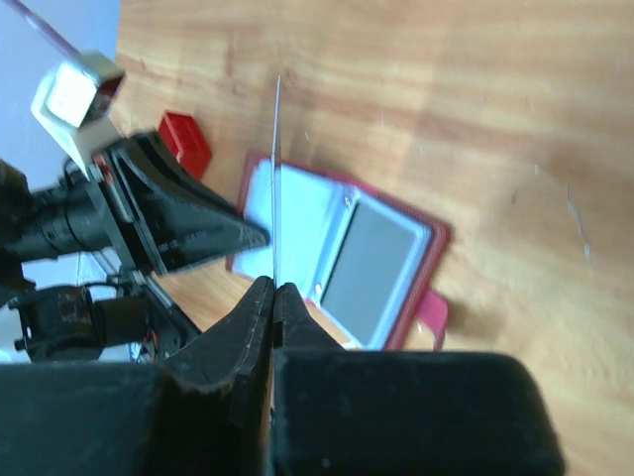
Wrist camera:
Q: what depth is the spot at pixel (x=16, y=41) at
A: about 577 millimeters
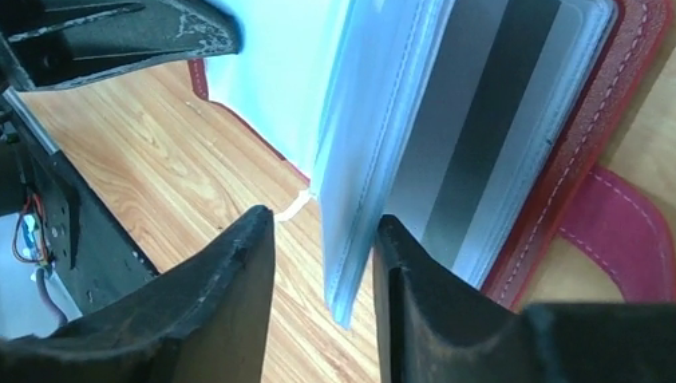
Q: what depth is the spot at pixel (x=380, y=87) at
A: about 131 millimeters
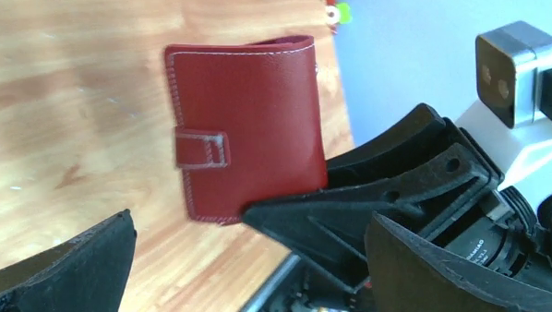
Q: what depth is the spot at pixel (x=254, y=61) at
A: about 179 millimeters
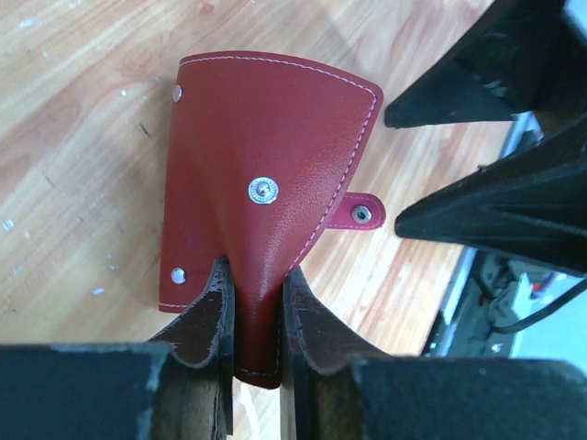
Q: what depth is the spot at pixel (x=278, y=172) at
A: about 123 millimeters
